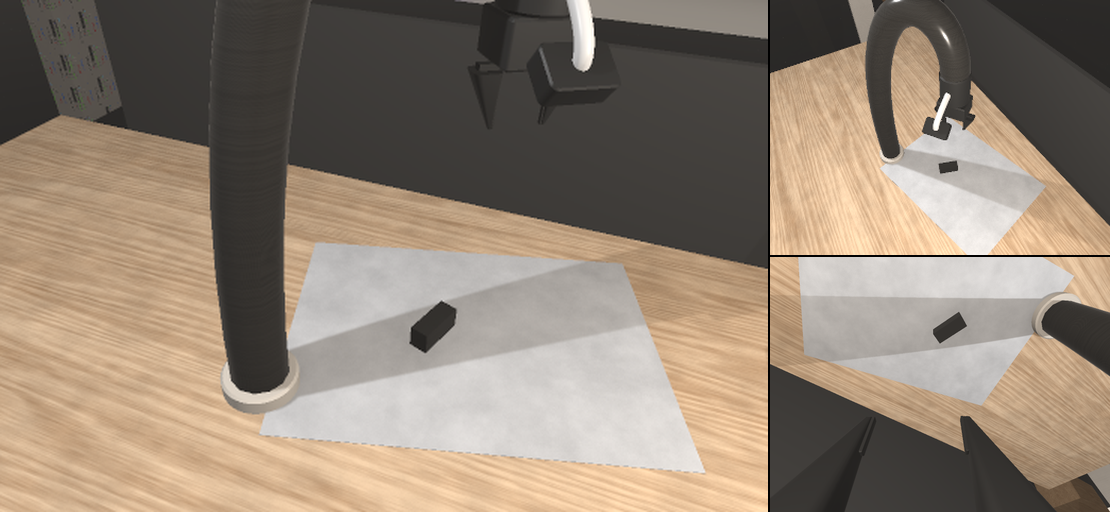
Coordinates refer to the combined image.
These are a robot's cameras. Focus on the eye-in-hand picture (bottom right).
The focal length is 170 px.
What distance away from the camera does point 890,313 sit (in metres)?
0.351

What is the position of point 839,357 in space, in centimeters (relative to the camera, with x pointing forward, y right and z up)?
(40.3, -23.6, 6.3)

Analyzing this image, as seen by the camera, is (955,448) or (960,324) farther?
(955,448)

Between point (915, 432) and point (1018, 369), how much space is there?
55.4cm

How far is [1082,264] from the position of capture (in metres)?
0.314

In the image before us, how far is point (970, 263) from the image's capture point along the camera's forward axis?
30.6 centimetres

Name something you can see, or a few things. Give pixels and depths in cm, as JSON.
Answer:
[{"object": "block", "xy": [949, 327], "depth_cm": 34.2}]

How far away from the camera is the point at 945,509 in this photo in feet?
2.110

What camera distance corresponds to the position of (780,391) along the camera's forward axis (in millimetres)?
557

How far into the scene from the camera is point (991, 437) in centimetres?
60.3

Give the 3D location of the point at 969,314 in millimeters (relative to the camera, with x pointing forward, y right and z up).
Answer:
(357, 60, 145)

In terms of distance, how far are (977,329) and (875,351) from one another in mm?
237

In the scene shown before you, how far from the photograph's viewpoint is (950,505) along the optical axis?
0.668m

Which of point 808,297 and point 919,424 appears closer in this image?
point 808,297

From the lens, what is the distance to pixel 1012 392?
48.7cm

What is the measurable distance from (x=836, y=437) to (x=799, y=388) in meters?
0.221

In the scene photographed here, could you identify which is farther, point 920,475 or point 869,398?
point 920,475

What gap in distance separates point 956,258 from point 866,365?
296 mm
